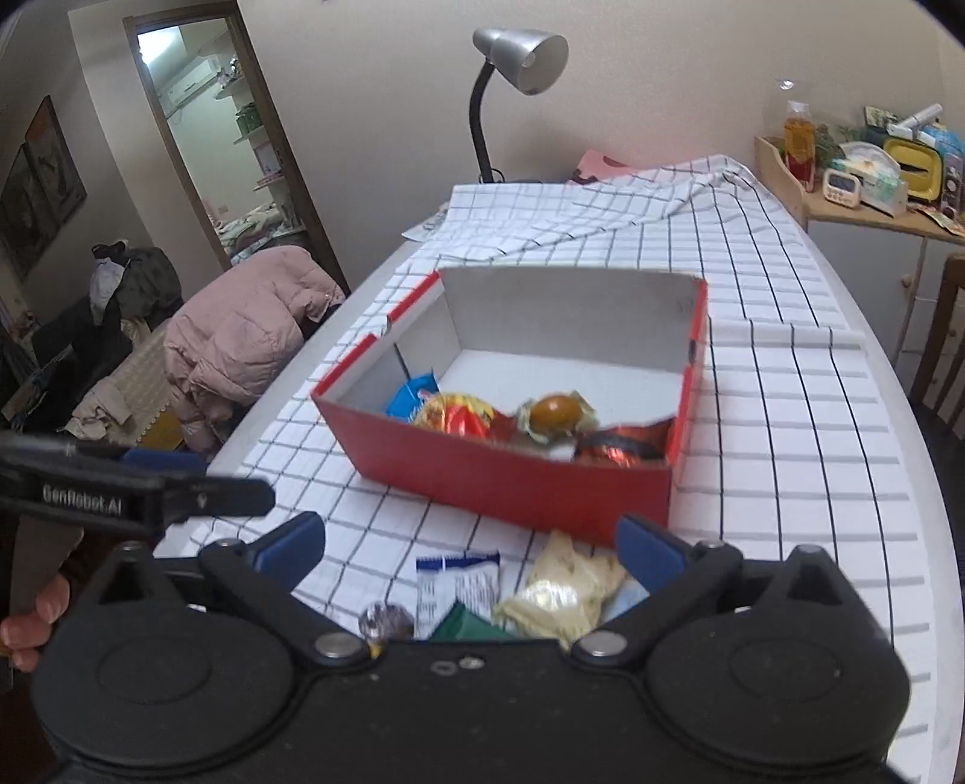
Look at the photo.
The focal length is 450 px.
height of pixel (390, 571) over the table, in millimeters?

0 mm

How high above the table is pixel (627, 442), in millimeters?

62 mm

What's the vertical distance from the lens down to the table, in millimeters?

297 mm

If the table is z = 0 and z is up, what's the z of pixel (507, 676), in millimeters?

237 mm

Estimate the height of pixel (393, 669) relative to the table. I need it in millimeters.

241 mm

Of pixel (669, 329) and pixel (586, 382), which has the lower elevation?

pixel (586, 382)

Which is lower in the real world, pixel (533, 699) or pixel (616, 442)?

pixel (616, 442)

